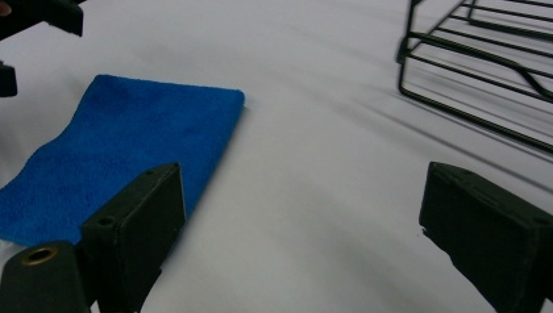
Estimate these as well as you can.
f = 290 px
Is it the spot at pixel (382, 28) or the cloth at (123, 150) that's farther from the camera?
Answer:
The spot at pixel (382, 28).
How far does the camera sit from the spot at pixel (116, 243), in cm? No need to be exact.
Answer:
6 centimetres.
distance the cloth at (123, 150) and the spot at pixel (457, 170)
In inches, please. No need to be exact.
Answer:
9 inches.
